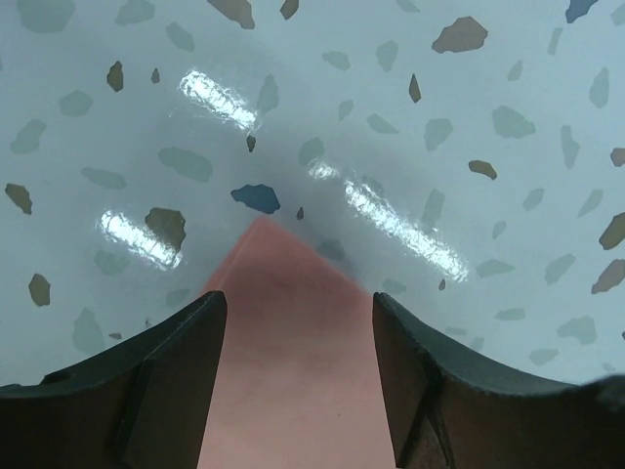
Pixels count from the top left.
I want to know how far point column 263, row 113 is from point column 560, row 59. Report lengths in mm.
124 millimetres
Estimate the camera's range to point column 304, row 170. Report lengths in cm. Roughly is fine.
16 centimetres
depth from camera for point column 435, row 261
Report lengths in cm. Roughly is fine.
17 centimetres
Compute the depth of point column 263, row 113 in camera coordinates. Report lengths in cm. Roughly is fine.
15 centimetres
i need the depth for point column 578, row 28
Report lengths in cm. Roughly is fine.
15 centimetres
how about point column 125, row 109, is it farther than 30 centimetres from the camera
no
